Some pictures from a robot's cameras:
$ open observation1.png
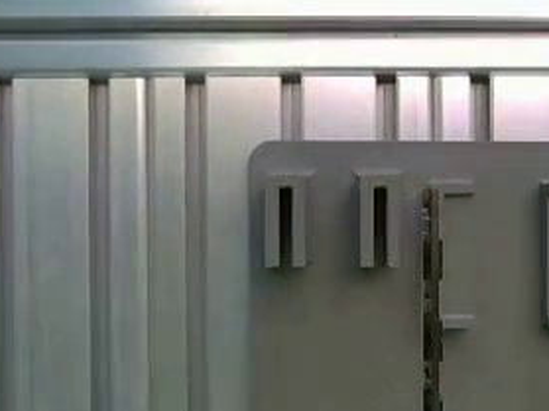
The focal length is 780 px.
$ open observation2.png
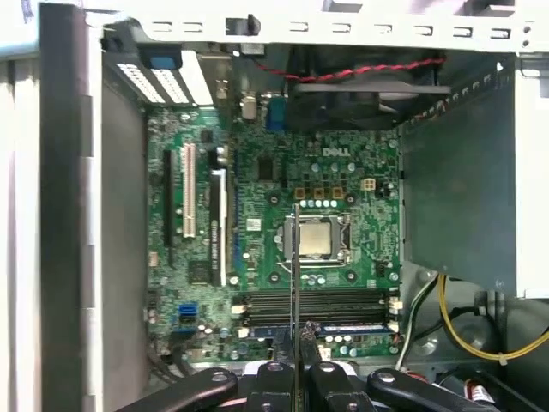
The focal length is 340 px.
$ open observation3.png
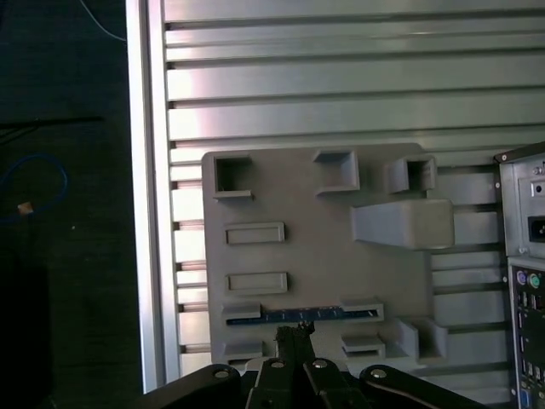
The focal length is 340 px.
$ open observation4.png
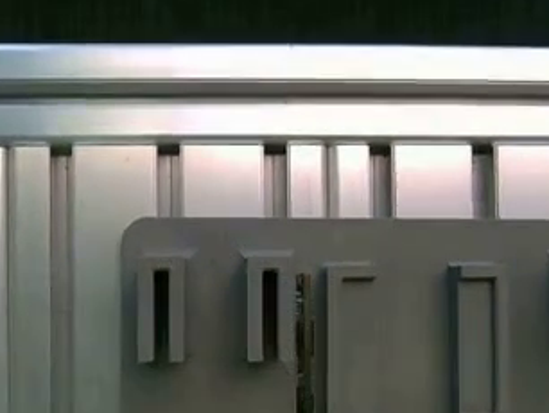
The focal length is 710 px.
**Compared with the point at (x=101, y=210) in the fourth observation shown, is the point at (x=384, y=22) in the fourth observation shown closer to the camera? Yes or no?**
no

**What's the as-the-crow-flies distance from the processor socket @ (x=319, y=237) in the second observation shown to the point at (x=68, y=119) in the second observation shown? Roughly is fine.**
I get 9 inches.

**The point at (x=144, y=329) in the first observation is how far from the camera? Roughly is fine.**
About 13 inches from the camera.

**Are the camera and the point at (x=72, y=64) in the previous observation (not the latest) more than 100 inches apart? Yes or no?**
no

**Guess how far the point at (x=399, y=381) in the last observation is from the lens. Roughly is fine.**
I'd estimate 10 inches.

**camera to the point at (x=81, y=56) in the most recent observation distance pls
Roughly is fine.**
Its depth is about 10 inches.

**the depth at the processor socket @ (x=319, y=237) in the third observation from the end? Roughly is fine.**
Close to 13 inches.

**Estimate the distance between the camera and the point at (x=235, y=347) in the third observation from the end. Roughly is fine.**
The point at (x=235, y=347) in the third observation from the end sits about 13 inches away.

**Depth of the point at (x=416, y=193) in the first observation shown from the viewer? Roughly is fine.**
The camera is 12 inches from the point at (x=416, y=193) in the first observation shown.

